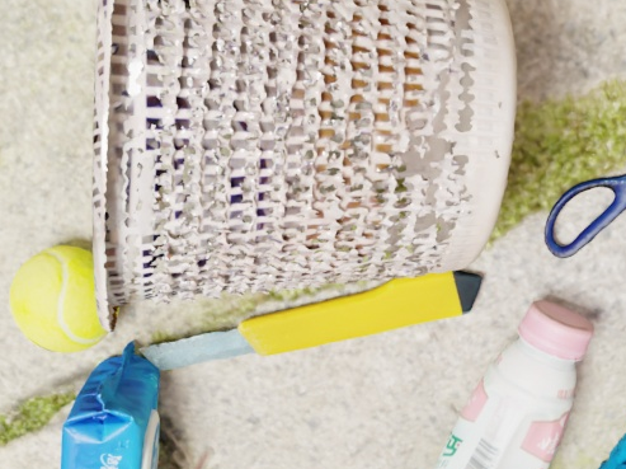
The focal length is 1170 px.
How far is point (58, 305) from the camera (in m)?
0.676
